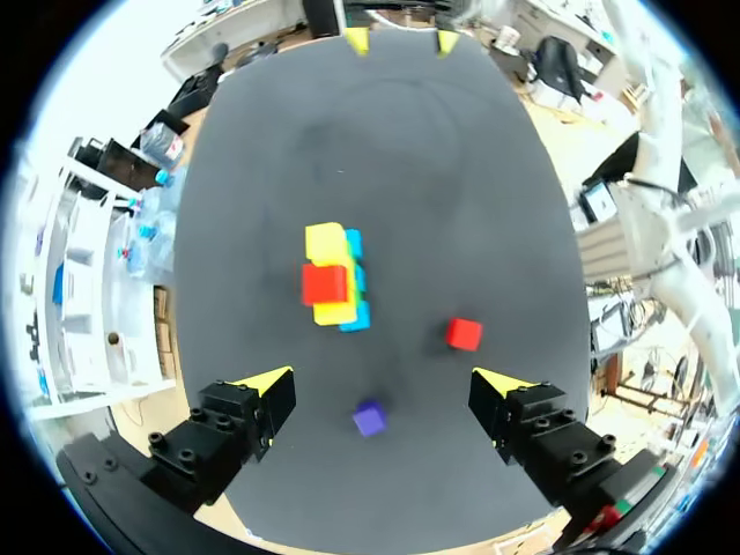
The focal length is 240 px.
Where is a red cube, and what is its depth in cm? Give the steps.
Location: (325, 282)
Endpoints: (302, 285), (346, 285)
Size in pixels = 346 − 302 = 44 px
Real size ≈ 3.5 cm
Depth = focal length × real size / size in pixels = 240 × 3.5 / 44 = 19.1 cm
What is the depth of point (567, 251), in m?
0.29
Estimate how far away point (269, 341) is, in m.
0.30
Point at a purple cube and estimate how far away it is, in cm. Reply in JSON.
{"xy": [368, 416], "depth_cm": 25.3}
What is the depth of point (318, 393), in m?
0.29
